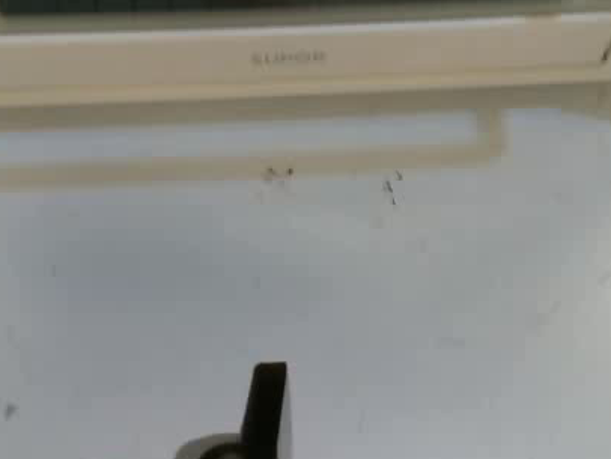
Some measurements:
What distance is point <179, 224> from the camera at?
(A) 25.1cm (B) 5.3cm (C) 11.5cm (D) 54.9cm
D
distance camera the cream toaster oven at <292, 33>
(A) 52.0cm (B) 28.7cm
A
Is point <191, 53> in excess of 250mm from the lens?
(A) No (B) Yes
B
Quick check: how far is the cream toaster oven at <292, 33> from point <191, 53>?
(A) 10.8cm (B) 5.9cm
B
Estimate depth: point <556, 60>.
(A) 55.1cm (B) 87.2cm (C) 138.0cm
A
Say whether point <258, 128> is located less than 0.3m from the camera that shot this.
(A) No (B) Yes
A
